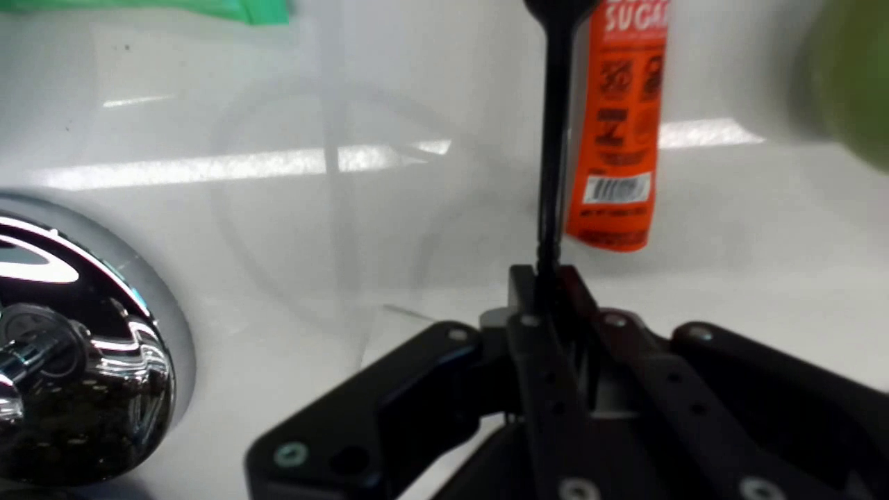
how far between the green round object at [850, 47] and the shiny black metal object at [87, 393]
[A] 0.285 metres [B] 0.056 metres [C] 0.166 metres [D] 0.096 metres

[A]

